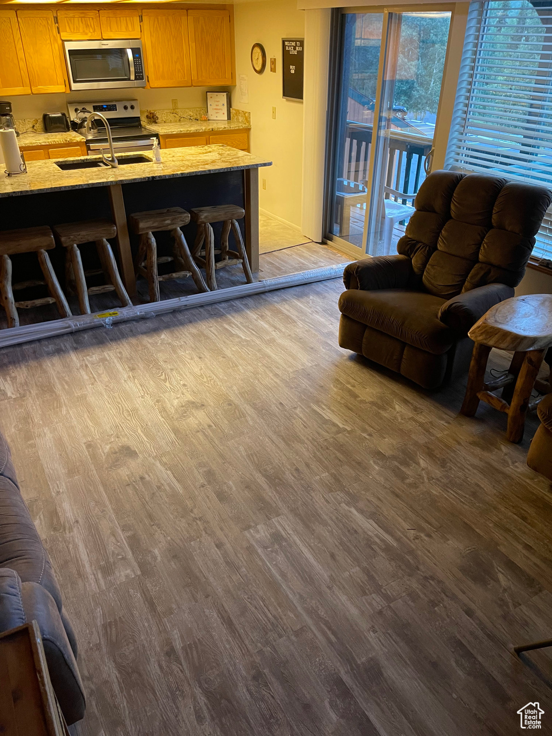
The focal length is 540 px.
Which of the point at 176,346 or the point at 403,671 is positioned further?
the point at 176,346

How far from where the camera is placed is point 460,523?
231 centimetres

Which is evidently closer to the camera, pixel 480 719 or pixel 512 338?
pixel 480 719

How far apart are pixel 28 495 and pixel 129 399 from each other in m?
0.83

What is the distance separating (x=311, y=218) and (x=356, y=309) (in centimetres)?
247

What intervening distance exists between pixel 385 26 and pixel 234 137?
8.43ft

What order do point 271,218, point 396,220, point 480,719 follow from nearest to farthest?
point 480,719, point 396,220, point 271,218

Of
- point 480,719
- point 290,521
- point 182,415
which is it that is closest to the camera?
point 480,719

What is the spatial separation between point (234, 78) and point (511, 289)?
483 centimetres

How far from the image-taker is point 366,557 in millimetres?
2156

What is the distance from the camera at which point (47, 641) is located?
1.27m

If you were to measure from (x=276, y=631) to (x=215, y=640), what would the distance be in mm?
211

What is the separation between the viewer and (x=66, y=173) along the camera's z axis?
398 cm

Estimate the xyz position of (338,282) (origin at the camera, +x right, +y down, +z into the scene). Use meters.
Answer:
(0.54, -0.75, 4.73)

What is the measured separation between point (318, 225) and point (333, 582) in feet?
13.5

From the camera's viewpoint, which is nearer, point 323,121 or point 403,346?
point 403,346

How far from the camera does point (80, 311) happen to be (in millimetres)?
4109

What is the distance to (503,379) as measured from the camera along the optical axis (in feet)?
9.86

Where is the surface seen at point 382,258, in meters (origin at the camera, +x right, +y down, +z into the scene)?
(0.71, -0.73, 3.61)

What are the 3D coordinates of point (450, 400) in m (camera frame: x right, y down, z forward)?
(1.01, 0.19, 3.13)

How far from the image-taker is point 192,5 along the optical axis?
19.5ft

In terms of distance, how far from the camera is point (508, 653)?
1.81m

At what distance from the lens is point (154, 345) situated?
3.71 metres
